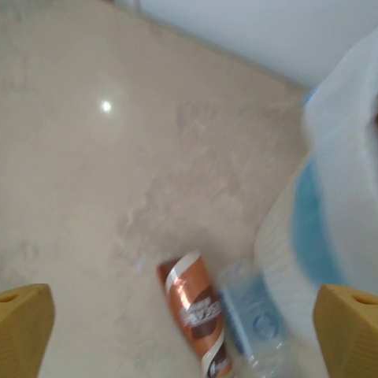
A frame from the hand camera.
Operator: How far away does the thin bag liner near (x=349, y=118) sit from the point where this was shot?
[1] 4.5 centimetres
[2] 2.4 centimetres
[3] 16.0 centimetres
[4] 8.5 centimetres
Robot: [3] 16.0 centimetres
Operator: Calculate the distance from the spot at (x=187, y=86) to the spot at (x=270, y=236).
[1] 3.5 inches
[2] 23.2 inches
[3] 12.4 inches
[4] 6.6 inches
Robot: [3] 12.4 inches
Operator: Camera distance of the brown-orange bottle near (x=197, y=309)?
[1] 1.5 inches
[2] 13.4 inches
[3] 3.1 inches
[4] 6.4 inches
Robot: [2] 13.4 inches
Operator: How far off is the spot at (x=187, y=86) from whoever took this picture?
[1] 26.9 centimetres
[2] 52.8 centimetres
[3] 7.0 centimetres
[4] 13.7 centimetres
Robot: [2] 52.8 centimetres
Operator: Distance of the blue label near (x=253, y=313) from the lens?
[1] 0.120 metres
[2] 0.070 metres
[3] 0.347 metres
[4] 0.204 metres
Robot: [3] 0.347 metres
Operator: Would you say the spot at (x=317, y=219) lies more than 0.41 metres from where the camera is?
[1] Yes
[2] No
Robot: [2] No
